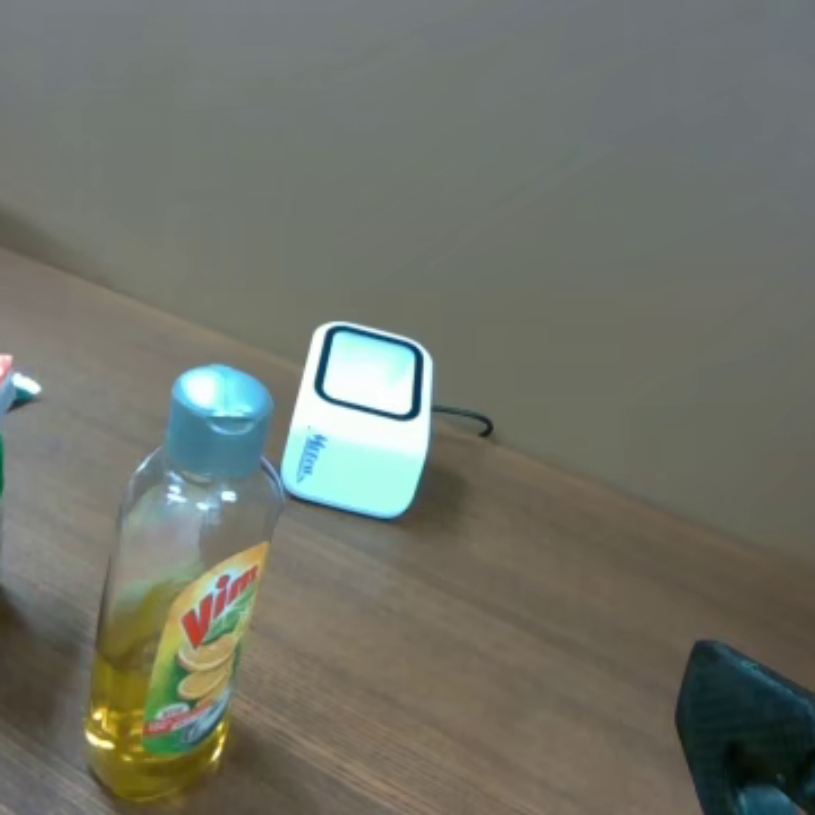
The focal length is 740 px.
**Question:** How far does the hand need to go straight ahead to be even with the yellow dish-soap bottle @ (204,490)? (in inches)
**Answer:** 4.8 inches along the approach axis.

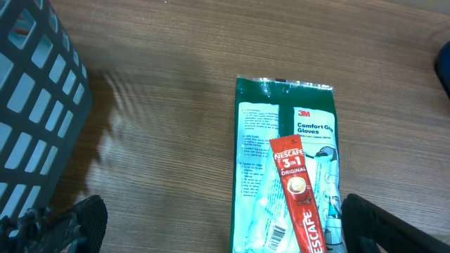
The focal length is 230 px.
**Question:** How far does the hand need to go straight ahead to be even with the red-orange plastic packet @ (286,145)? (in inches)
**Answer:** 5.3 inches along the approach axis.

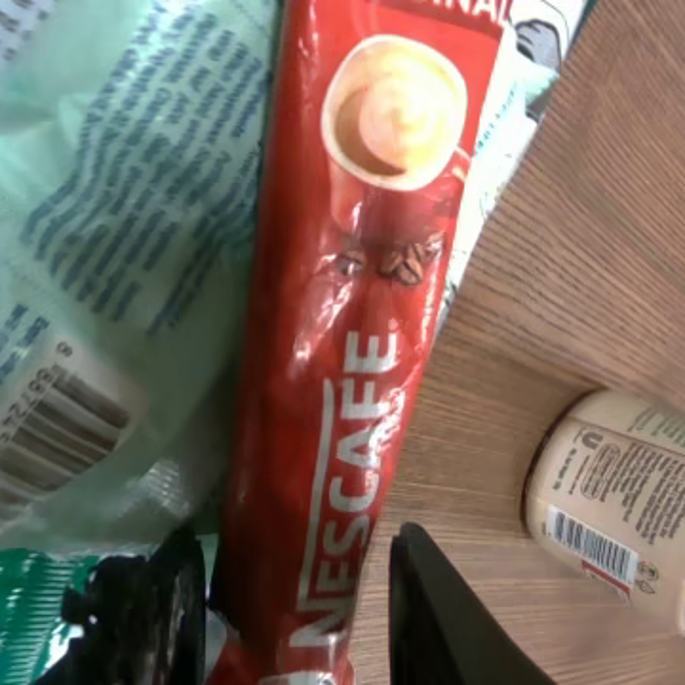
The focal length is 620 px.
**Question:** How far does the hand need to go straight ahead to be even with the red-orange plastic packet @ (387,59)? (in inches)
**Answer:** 0.4 inches along the approach axis.

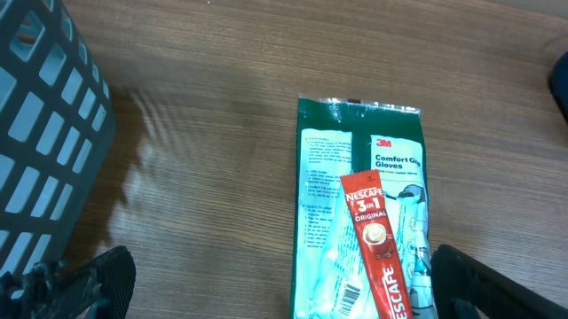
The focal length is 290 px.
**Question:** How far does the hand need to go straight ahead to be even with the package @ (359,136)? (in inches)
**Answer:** 8.0 inches along the approach axis.

